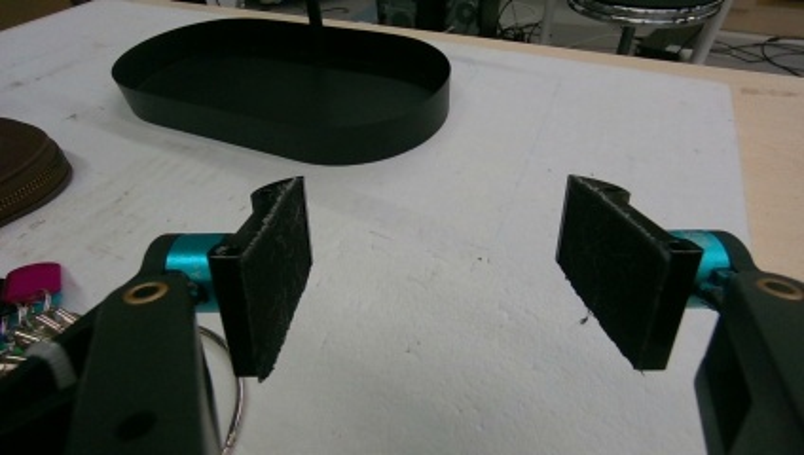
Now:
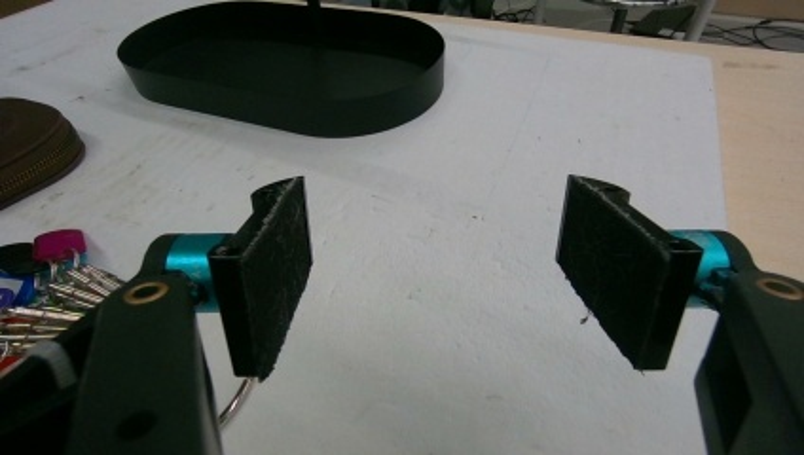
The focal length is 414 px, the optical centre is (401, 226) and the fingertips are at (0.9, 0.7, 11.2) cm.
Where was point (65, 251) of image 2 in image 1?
[36, 292]
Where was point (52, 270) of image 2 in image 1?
[20, 313]
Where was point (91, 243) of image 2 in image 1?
[69, 279]
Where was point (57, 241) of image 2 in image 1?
[32, 277]
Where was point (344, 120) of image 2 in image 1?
[343, 146]
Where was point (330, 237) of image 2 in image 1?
[324, 279]
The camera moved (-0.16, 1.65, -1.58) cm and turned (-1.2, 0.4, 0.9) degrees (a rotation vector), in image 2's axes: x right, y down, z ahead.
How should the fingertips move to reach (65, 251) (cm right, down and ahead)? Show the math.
Same point in image 1: (36, 292)
Lens distortion: small
Corrected for the turn = (36, 292) rotated by (1.2, -0.4, -0.9) degrees = (33, 289)
Shift in y = 289 - 251 = 38 px
Pixels from centre = 289 - 226 = 63 px
Depth = (focal length * move down - pixels from centre * move ahead) / shift = (414 * 1.65 - 63 * (-1.58)) / 38 = (683.1 - (-99.54)) / 38 = 782.64 / 38 = 20.6 cm
Right of the camera ≈ -16.9 cm
Down from the camera ≈ 1.2 cm
Offset = (right, down, depth) - fingertips = (-16.9, 1.2, 20.6) - (0.9, 0.7, 11.2) = (-17.8, 0.5, 9.4) cm
Between the fingers? no
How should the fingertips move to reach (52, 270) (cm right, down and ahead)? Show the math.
Same point in image 1: (20, 313)
Lens distortion: small
Corrected for the turn = (20, 313) rotated by (1.2, -0.4, -0.9) degrees = (18, 311)
Shift in y = 311 - 270 = 41 px
Pixels from centre = 311 - 226 = 85 px
Depth = (focal length * move down - pixels from centre * move ahead) / shift = (414 * 1.65 - 85 * (-1.58)) / 41 = (683.1 - (-134.3)) / 41 = 817.4 / 41 = 19.9 cm
Right of the camera ≈ -17.0 cm
Down from the camera ≈ 2.1 cm
Offset = (right, down, depth) - fingertips = (-17.0, 2.1, 19.9) - (0.9, 0.7, 11.2) = (-17.9, 1.4, 8.7) cm
Between the fingers? no
